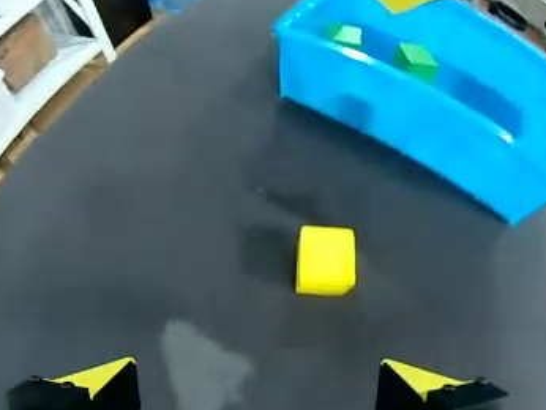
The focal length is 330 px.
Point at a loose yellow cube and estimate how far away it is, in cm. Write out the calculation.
Position in the image: (324, 260)
Endpoints: (297, 260), (355, 260)
Apparent span = 355 - 297 = 58 px
True span ~ 3.2 cm
Distance = focal length * true span / apparent span = 330 * 3.2 / 58 = 18.2 cm
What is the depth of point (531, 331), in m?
0.182
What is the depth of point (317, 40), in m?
0.183
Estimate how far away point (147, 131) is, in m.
0.249
